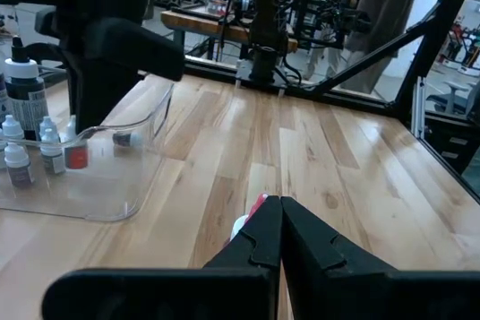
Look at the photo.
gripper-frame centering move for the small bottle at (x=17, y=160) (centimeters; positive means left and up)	(+22, -3)
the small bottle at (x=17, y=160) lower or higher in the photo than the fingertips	higher
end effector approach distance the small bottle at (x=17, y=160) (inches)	6
